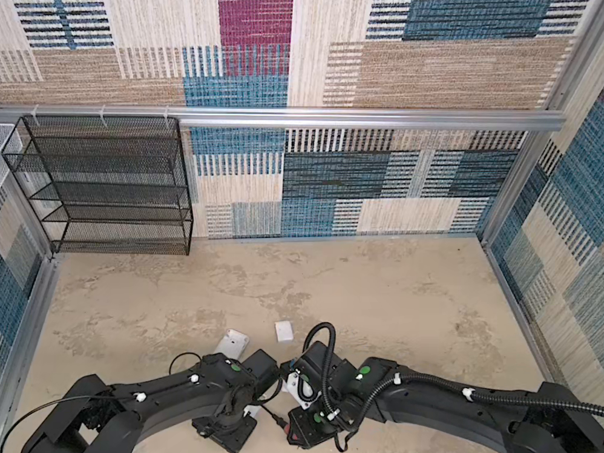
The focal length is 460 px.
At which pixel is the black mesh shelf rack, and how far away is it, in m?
(98, 186), 1.125 m
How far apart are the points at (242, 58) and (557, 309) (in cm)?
85.3
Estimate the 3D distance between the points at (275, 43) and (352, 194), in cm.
43.8
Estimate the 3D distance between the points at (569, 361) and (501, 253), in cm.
35.2
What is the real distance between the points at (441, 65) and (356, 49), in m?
0.182
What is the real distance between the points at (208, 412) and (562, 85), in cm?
95.0
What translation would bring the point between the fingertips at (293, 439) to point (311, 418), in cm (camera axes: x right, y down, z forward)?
2.1, -6.5, -9.2
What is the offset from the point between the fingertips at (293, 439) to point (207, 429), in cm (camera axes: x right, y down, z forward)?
-15.4, -3.4, -5.0
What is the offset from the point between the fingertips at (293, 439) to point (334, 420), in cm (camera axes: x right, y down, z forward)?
4.2, -9.2, -19.4
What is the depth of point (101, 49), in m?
0.872
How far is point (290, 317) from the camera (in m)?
1.081
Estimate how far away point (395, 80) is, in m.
0.939
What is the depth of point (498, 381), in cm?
97.5
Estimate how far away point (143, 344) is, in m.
1.038
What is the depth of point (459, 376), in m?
0.980
